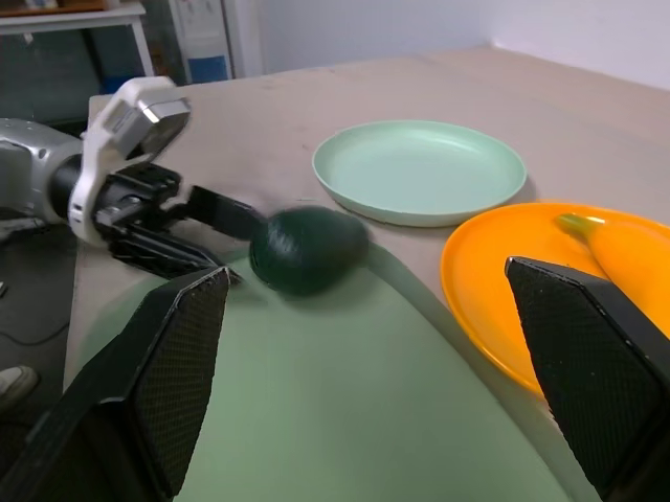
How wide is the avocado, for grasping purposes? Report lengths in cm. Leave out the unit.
7.0
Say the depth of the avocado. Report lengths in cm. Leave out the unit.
25.0
